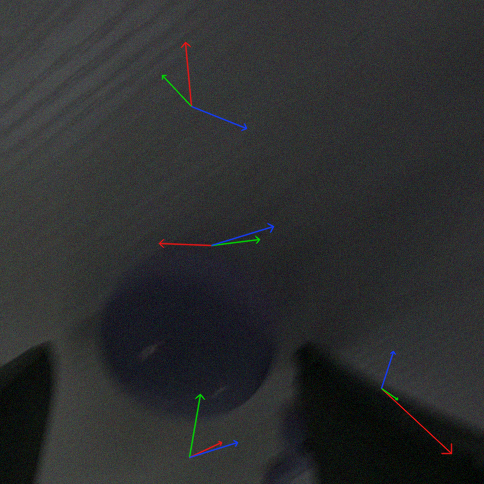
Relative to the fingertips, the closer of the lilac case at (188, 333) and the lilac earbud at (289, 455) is the lilac case.
